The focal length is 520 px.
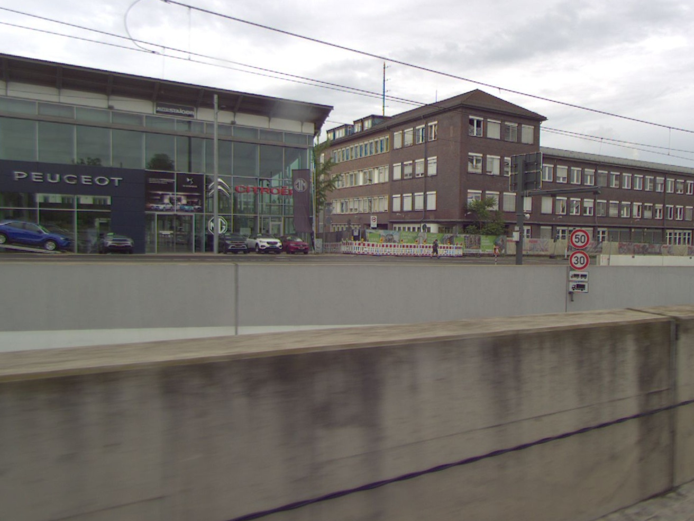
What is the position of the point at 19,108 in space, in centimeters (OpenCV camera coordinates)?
(-2179, -977, 3611)

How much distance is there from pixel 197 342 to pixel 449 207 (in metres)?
48.0

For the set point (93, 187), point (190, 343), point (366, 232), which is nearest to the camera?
point (190, 343)

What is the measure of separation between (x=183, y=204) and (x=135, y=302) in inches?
1280

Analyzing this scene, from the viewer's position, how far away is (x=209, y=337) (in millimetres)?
11058

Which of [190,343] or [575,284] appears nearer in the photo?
[190,343]

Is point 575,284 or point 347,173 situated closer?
point 575,284

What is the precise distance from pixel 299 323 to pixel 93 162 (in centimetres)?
3212

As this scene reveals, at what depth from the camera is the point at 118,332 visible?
10.3 meters

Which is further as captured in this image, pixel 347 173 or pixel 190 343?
pixel 347 173

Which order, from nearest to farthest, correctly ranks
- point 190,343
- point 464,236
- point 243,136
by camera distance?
point 190,343 < point 243,136 < point 464,236

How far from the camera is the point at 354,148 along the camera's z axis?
75888 mm

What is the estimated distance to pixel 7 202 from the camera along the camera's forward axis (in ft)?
118

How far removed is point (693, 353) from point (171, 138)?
46.1 meters

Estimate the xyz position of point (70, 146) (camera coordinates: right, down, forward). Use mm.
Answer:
(-21522, -8542, 42026)

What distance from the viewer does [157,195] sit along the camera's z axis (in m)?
40.3

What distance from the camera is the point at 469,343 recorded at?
14307 mm

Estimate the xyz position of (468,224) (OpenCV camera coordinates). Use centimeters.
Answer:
(1272, -356, 5338)

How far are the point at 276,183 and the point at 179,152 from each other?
29.6ft

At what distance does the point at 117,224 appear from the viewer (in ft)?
128

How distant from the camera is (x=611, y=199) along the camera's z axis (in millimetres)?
69045

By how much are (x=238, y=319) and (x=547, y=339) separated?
9676 mm

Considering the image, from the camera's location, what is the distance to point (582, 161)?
6569 centimetres
